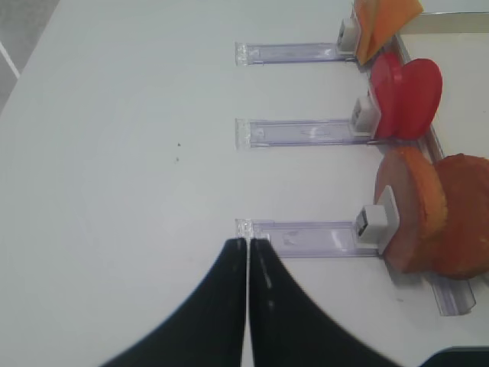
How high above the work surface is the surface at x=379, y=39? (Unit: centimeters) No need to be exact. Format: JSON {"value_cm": 4}
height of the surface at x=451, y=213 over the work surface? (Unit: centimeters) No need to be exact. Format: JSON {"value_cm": 6}
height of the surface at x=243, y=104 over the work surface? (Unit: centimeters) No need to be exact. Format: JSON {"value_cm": 0}
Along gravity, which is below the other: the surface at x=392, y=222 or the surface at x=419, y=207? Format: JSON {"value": "surface at x=392, y=222"}
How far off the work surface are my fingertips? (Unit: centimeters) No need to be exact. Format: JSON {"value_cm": 20}
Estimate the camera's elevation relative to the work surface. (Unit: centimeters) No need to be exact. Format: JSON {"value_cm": 31}
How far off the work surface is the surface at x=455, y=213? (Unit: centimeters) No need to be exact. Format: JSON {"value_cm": 6}
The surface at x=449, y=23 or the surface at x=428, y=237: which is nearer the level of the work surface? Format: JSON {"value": "surface at x=449, y=23"}
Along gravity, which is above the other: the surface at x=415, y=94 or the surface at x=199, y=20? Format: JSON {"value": "surface at x=415, y=94"}
